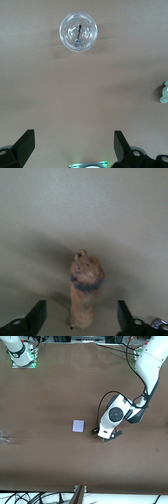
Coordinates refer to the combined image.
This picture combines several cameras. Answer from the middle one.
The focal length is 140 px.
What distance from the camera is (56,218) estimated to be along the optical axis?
6.91 inches

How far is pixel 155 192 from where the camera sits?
0.169 metres

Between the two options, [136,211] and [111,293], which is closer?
[136,211]

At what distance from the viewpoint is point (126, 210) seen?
17.4 centimetres

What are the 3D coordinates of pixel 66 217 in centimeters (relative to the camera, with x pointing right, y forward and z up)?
(-2.2, 17.5, 4.5)

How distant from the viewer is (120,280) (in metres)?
0.193

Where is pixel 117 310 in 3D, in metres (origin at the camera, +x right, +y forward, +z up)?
(0.038, 0.147, -0.064)

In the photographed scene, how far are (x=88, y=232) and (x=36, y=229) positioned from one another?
0.221 ft

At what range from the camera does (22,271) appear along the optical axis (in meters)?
0.189

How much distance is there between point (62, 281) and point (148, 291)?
0.128m

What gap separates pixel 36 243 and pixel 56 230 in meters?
0.032

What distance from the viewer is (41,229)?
7.01 inches

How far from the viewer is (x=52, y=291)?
7.70 inches

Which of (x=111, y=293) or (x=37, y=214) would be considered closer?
(x=37, y=214)

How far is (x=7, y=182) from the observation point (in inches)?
6.57

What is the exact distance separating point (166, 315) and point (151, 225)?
0.144 meters

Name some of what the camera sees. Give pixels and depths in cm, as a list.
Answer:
- lion statue (84, 286): 12.9 cm
